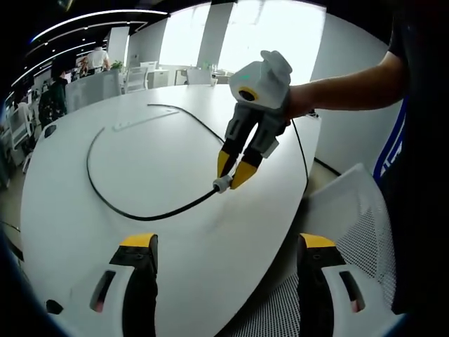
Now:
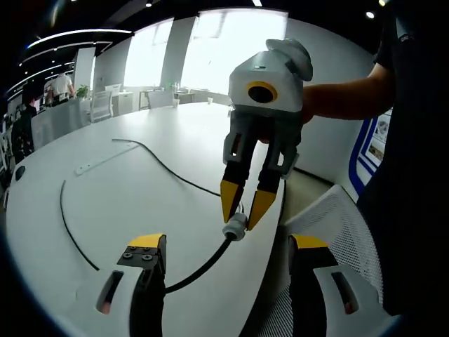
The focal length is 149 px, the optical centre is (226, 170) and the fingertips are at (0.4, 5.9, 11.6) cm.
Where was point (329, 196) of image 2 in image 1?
[352, 173]
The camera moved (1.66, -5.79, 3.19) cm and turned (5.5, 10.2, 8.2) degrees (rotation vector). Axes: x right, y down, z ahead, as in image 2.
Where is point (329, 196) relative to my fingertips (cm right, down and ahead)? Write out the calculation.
In image 1: (352, 173)
Lens distortion: too large to triangulate
Estimated depth ≈ 25.6 cm
Right of the camera ≈ 21.6 cm
Down from the camera ≈ 5.5 cm
Offset = (right, down, depth) - fingertips = (21.6, 5.5, 25.6) - (0.4, 5.9, 11.6) = (21.2, -0.4, 14.0) cm
Between the fingers? no
